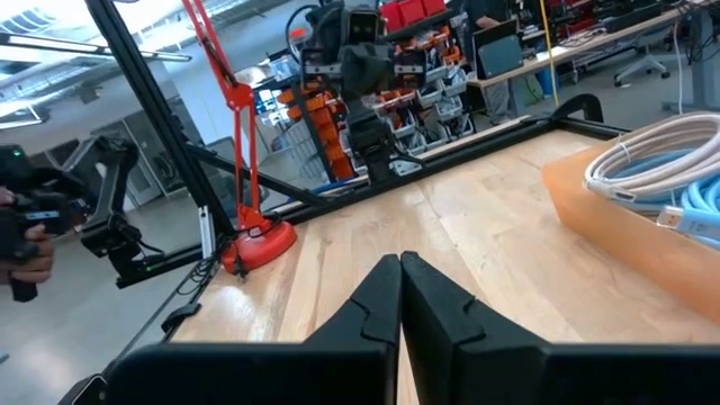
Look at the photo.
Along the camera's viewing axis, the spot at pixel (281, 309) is 48.2 cm out.
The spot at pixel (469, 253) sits 44.0 cm from the camera.
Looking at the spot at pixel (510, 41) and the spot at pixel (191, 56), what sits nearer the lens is the spot at pixel (510, 41).
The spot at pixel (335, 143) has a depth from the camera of 282.1 cm.
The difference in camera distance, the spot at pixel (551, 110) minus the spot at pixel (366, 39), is 22.5 cm.
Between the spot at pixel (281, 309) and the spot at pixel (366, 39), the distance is 39.7 cm.
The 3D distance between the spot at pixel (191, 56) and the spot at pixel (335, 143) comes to 307.2 cm.
